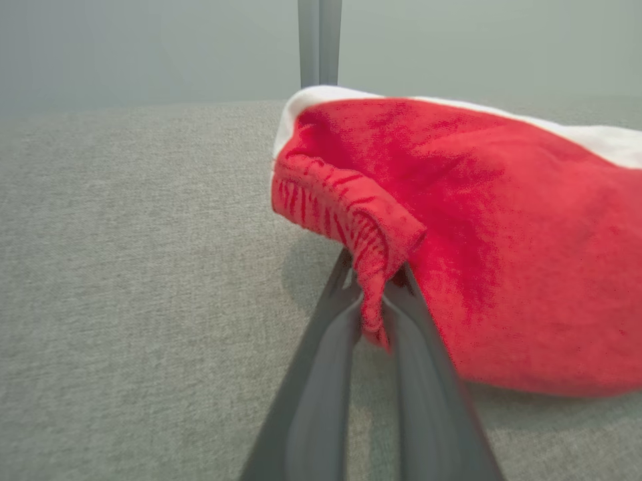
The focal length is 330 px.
Checking: how far is the surface at (84, 278) from my camera right now, in mm? Number only.
147

need distance the surface at (250, 242) to the surface at (31, 398)
Use mm. Number only.
92

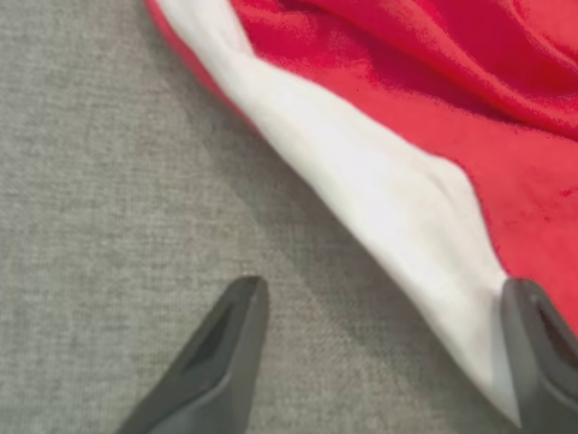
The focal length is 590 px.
Checking: how far is the surface at (162, 194) from my camera right now, in mm? Number only.
118

need distance the surface at (276, 95) to the surface at (339, 156)
Use mm. Number only.
18

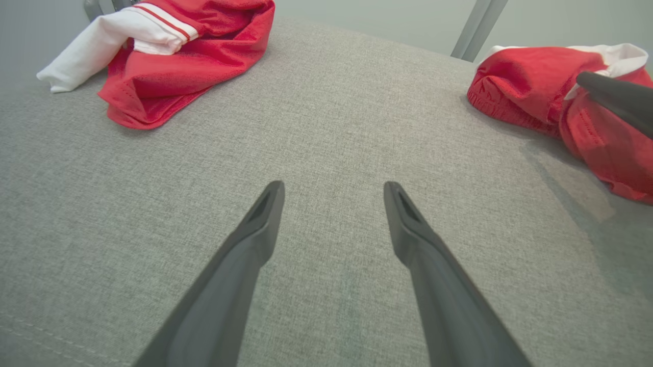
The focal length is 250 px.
Checking: how far is the surface at (591, 130) from my camera right now, in mm? Number only.
202

need distance the surface at (303, 244) to the surface at (568, 238)
Use mm. Number only.
191

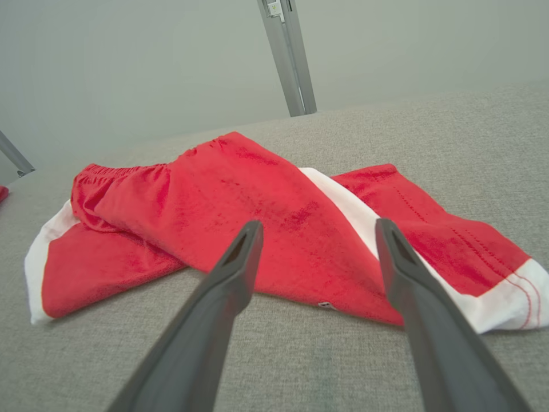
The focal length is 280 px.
Checking: how far is the surface at (0, 225) from my camera right now, in mm? Number only.
396

need distance the surface at (167, 51) to the surface at (158, 328)
Use mm. Number only.
702

